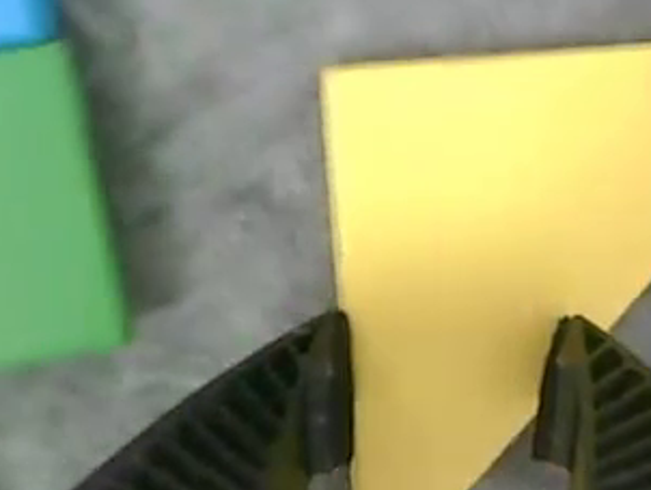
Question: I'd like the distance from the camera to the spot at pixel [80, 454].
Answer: Approximately 128 mm.

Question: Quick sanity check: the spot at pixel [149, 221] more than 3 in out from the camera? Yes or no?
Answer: yes

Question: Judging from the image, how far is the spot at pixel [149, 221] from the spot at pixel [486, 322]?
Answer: approx 44 mm

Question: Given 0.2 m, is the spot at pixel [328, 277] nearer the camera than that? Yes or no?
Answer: yes

